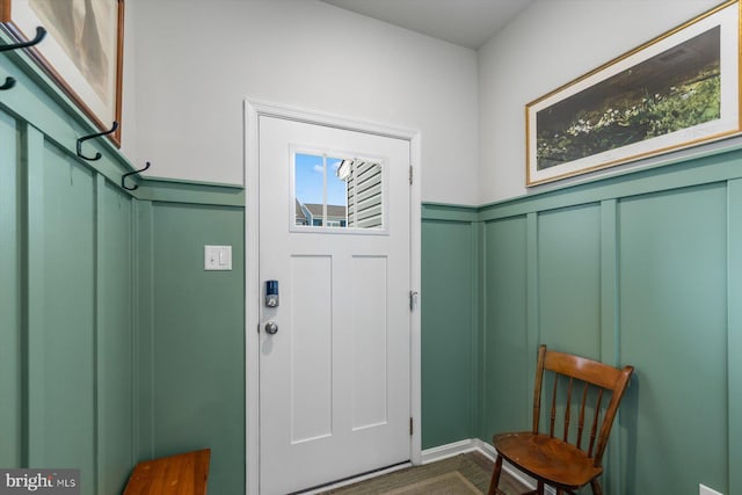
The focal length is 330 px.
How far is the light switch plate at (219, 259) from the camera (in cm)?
162.5
